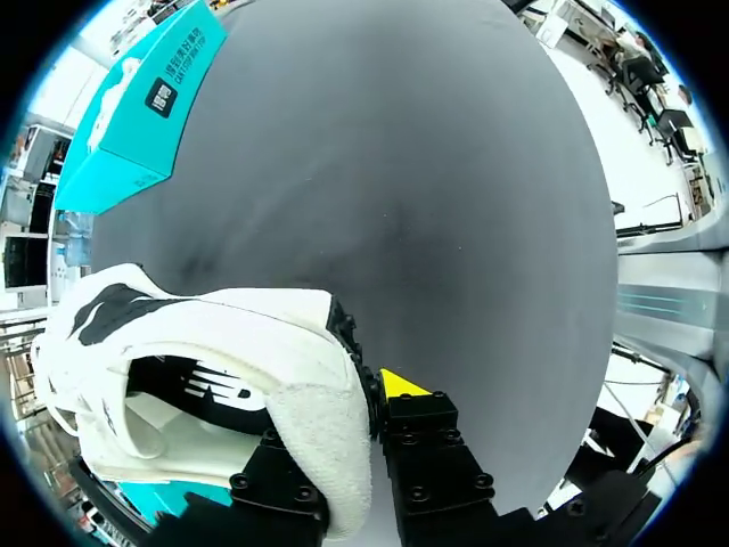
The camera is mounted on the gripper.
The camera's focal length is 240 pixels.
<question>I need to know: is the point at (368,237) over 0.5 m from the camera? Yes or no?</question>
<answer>No.</answer>
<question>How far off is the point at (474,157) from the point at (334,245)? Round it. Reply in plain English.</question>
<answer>The point at (334,245) and the point at (474,157) are 0.18 m apart.</answer>
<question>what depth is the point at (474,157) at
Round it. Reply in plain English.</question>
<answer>The point at (474,157) sits 0.22 m from the camera.</answer>
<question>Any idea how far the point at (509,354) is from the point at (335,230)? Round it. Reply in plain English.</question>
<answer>A string stretched from the point at (509,354) to the point at (335,230) would measure 0.23 m.</answer>
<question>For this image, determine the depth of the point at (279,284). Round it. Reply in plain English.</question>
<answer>The camera sees the point at (279,284) at a depth of 0.23 m.</answer>
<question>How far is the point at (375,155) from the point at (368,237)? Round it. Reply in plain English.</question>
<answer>A straight line from the point at (375,155) to the point at (368,237) would be 0.09 m long.</answer>
